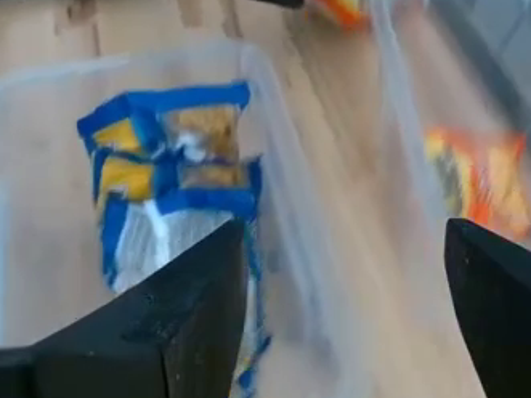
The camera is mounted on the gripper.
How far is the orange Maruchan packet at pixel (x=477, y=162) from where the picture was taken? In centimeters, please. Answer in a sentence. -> Relative to the camera, the orange Maruchan packet at pixel (x=477, y=162) sits at a depth of 43.8 cm.
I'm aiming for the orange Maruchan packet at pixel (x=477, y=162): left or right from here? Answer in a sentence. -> To grasp the orange Maruchan packet at pixel (x=477, y=162), the jaws have to slide right.
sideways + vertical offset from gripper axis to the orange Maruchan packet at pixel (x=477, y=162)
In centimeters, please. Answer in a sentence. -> In the end effector's frame, pointing the fingers straight at the orange Maruchan packet at pixel (x=477, y=162) calls for a shift of 13.4 cm to the right and 10.8 cm down.
